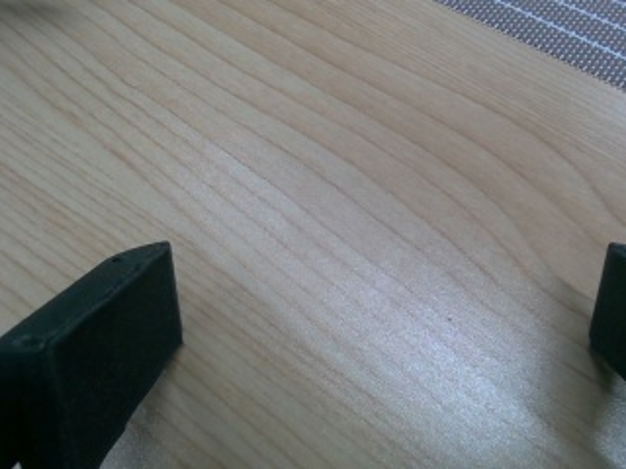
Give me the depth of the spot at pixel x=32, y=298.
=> Depth: 10.5 cm.
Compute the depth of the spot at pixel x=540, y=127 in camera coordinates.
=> Roughly 11.8 cm.
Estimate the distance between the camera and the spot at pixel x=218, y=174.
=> 11.8 cm, roughly.
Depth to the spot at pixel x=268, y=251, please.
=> Approximately 10.7 cm.
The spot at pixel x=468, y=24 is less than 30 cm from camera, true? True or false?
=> True.
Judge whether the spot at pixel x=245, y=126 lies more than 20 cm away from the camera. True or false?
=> False.
